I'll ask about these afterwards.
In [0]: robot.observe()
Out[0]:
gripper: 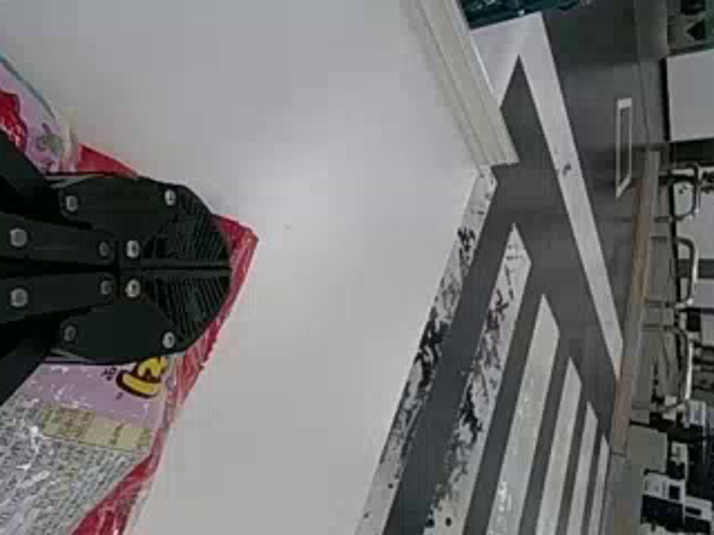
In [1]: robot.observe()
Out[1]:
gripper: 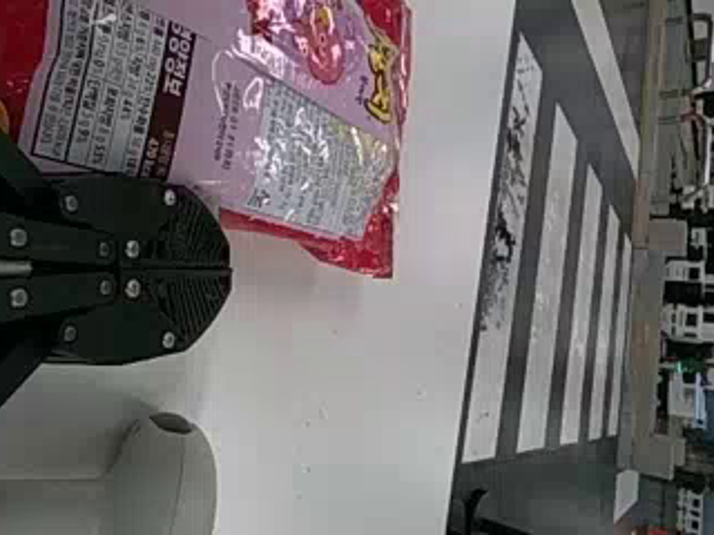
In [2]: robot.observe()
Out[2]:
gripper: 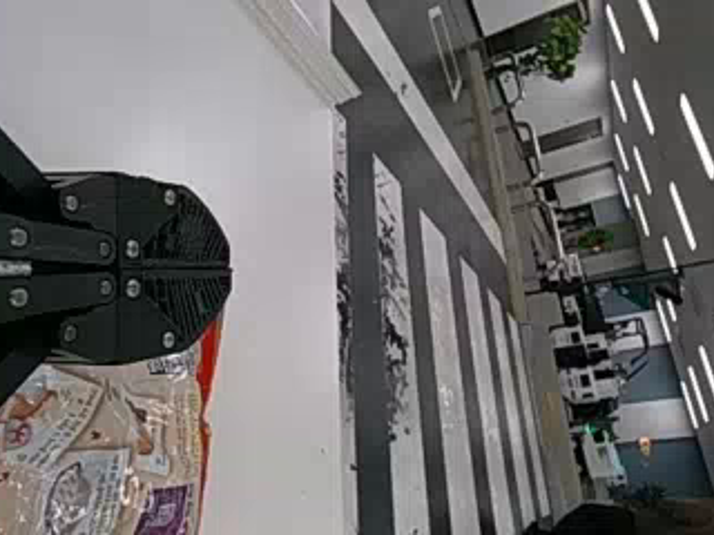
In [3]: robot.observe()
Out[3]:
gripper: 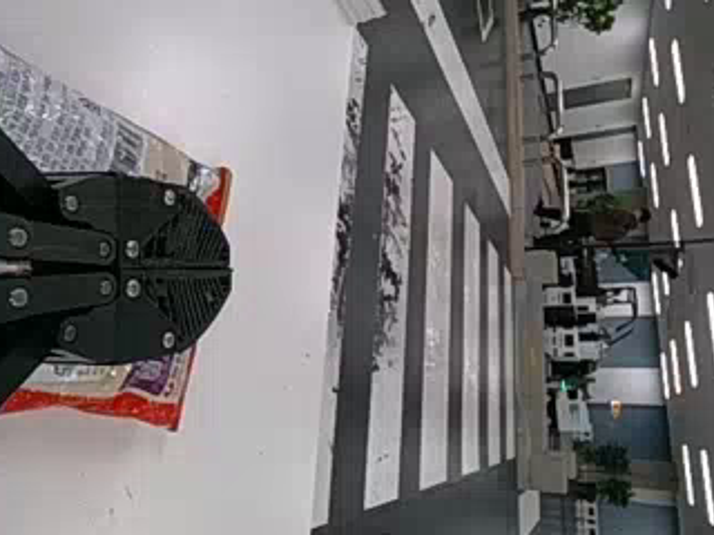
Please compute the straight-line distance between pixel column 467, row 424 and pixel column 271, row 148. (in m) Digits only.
3.75
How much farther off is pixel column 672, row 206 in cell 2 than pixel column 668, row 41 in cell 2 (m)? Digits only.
2.14
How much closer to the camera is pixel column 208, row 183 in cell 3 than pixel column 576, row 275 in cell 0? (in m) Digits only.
3.64
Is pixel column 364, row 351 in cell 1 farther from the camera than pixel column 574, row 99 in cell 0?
nope
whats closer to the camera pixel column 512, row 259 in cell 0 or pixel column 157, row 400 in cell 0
pixel column 157, row 400 in cell 0
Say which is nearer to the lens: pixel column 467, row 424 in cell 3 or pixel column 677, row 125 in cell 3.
pixel column 467, row 424 in cell 3
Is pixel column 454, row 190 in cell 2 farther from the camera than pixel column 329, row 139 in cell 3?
yep
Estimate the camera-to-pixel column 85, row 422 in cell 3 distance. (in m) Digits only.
0.27
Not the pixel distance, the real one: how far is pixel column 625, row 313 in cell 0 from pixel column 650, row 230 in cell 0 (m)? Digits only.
1.38
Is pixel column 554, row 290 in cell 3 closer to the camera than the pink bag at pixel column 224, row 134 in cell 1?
nope
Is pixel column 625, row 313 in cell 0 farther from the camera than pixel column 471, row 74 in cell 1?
yep
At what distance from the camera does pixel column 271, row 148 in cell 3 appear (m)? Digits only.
0.44
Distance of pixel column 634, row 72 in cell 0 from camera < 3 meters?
nope
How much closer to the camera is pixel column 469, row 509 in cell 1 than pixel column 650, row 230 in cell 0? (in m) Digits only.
4.30
